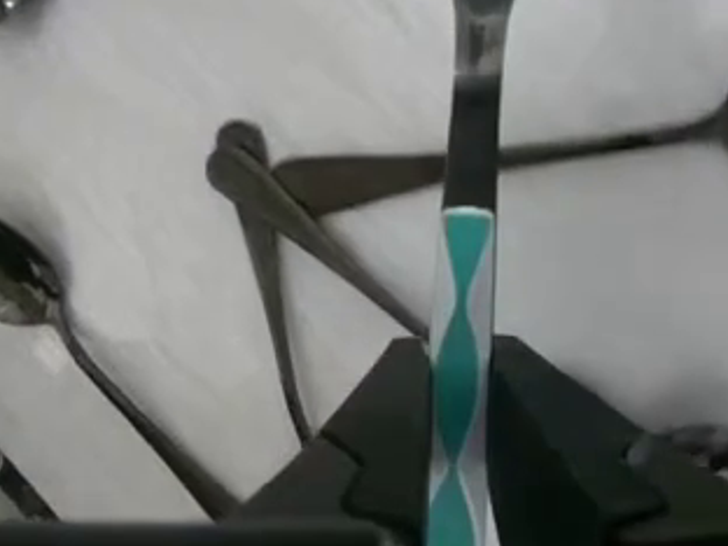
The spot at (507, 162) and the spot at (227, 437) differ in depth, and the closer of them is the spot at (507, 162).
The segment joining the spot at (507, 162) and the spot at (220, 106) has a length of 99mm.
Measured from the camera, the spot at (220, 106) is 251mm away.
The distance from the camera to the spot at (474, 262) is 98mm.
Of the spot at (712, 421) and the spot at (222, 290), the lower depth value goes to the spot at (712, 421).
